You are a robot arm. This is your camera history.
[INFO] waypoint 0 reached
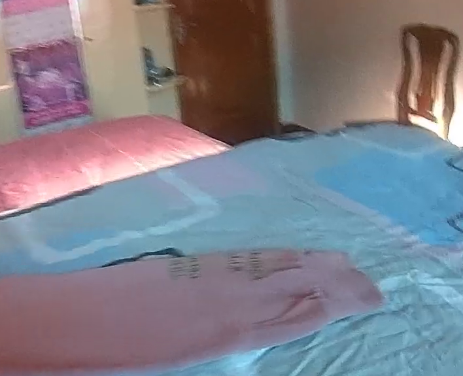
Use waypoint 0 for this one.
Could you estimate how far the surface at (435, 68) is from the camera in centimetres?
It's roughly 229.3 cm from the lens.
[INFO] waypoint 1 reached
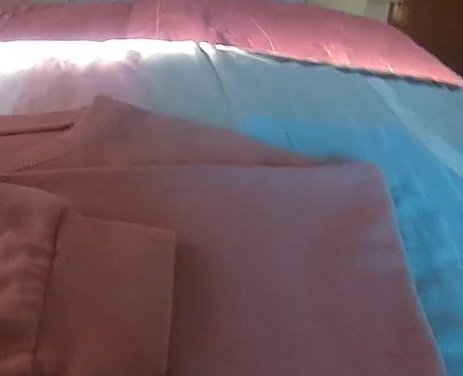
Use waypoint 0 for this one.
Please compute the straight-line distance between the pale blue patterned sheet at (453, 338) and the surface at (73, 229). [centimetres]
Just about 43.9 cm.
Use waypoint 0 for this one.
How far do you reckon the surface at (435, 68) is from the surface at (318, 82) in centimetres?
I get 98.6 cm.
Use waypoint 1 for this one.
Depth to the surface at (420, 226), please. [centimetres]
About 27.1 cm.
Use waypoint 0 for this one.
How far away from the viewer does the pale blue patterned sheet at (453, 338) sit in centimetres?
Close to 36.2 cm.
